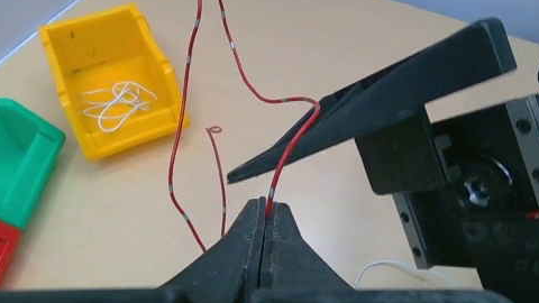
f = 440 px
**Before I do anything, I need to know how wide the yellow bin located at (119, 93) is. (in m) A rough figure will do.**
0.12 m

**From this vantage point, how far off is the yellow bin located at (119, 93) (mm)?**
550 mm

